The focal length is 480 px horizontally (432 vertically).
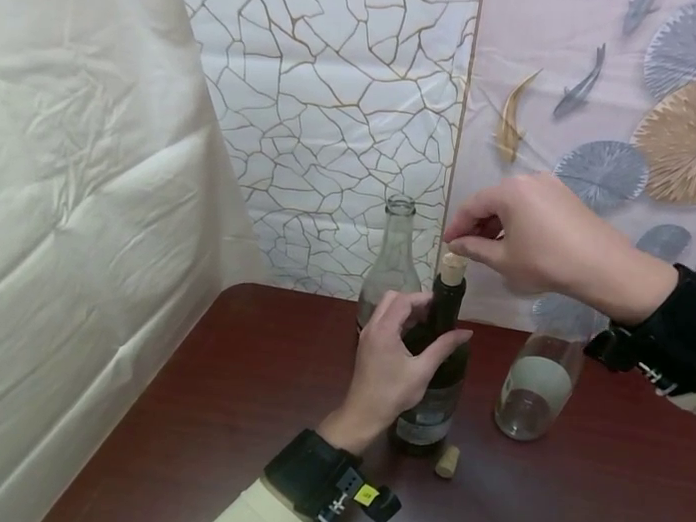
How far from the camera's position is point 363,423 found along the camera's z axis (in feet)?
1.368

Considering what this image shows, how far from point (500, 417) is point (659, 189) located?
1.199 feet

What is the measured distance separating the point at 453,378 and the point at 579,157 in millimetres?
292

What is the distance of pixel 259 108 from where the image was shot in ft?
1.808

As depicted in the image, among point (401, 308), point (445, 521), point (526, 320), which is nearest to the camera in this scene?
point (401, 308)

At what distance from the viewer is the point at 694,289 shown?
23.3 centimetres

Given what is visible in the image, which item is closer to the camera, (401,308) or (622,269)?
(622,269)

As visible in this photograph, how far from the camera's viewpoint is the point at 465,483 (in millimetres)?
542

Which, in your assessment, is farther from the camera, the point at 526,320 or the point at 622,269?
the point at 526,320

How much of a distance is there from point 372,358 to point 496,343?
0.367m

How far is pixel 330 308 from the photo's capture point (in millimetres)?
797

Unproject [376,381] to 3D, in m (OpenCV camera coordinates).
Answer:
(0.025, 0.116, 0.416)

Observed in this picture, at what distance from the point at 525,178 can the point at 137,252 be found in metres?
0.437

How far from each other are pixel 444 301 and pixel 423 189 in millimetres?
219

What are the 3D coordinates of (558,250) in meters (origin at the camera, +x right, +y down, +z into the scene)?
(0.125, -0.007, 0.273)

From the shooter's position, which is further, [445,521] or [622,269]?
[445,521]

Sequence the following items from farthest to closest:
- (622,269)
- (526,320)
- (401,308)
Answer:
(526,320) > (401,308) > (622,269)

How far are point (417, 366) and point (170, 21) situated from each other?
43.6 centimetres

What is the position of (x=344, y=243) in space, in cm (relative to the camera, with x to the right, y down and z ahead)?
(-0.3, -2.8, 68.8)

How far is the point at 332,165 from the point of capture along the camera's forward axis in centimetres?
59.6

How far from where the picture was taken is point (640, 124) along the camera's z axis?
0.445 m

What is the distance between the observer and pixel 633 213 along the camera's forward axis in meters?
0.513

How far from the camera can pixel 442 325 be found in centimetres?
43.8
